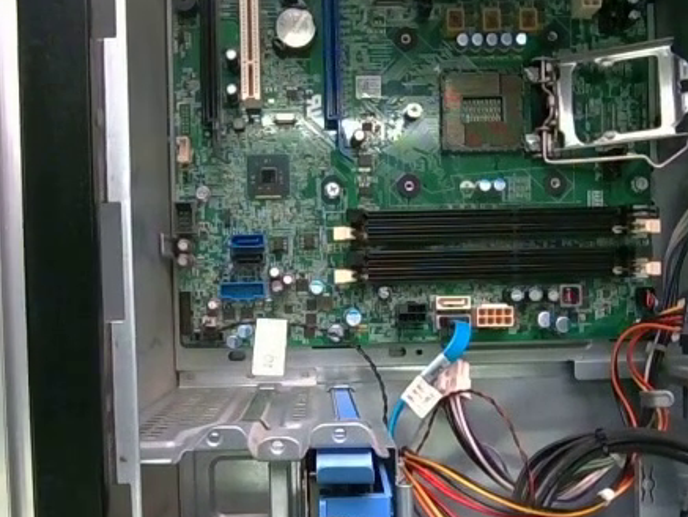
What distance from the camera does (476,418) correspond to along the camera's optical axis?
0.328 metres

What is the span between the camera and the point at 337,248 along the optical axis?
0.319m

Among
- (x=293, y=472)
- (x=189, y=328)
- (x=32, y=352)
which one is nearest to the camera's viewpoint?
(x=32, y=352)

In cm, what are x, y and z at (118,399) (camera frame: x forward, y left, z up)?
(16.3, 6.1, -3.8)

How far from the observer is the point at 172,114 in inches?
12.53

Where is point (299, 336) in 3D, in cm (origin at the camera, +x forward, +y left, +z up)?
(31.6, 2.3, -4.0)

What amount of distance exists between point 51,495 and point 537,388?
251mm

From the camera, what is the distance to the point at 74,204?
0.525ft

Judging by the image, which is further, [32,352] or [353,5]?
[353,5]

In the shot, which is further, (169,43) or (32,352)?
(169,43)

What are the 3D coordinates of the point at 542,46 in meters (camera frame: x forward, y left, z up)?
(0.329, -0.101, 0.107)

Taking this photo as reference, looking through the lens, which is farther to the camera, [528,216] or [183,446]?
[528,216]

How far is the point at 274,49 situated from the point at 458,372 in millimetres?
187

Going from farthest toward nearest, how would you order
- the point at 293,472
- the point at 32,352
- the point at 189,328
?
the point at 189,328 > the point at 293,472 > the point at 32,352

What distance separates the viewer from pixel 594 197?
326 millimetres

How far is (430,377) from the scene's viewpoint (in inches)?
10.51

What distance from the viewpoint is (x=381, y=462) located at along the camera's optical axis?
0.182 metres

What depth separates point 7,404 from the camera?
0.326 meters

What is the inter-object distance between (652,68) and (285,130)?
184 millimetres

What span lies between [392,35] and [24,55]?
0.206 m

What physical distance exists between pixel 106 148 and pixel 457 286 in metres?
0.200

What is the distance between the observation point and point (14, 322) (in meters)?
0.329

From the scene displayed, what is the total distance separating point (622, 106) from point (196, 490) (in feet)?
0.980
